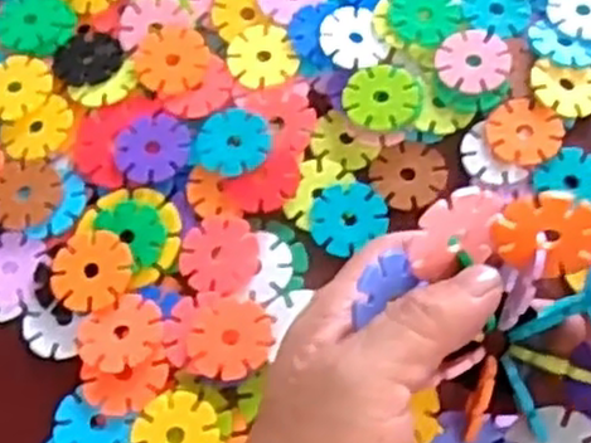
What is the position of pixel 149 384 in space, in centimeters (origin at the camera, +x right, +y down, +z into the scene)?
(-5.4, 6.1, 34.5)

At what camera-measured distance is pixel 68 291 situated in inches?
14.24

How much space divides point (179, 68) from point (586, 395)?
225 millimetres

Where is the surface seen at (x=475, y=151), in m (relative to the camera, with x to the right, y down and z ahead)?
(0.076, -0.029, 0.374)

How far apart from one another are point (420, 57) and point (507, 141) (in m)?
0.056

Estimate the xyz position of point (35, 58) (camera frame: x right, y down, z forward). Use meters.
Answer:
(-0.114, -0.072, 0.410)

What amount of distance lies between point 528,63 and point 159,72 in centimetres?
16.0

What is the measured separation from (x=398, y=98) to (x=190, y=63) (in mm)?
92

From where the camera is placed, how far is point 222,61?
1.310ft

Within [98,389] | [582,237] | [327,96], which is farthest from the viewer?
[327,96]

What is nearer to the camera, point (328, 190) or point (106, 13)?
point (328, 190)

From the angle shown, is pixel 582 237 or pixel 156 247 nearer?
pixel 582 237

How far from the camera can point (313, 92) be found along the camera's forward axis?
395mm

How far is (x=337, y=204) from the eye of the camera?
0.370 m

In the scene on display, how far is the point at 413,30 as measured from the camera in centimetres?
39.4

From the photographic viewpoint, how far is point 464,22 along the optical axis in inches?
15.61

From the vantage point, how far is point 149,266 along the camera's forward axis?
0.366m

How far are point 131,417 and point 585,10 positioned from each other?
10.13 inches

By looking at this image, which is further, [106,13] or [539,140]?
[106,13]

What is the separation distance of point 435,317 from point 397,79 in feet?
0.551

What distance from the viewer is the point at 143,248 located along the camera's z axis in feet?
1.205

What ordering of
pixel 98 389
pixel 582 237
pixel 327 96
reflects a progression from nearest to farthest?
1. pixel 582 237
2. pixel 98 389
3. pixel 327 96

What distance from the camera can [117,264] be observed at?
14.24 inches
